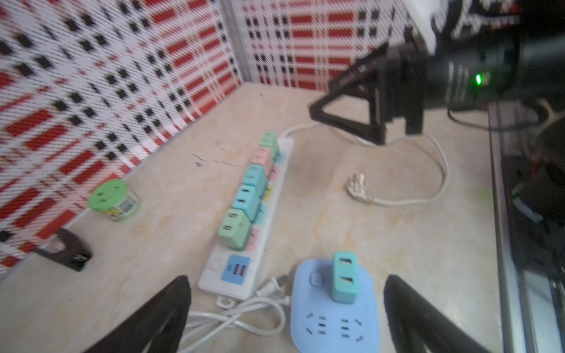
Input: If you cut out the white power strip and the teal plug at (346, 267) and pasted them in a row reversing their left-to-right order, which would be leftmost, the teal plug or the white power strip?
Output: the teal plug
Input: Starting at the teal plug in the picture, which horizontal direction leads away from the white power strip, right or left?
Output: right
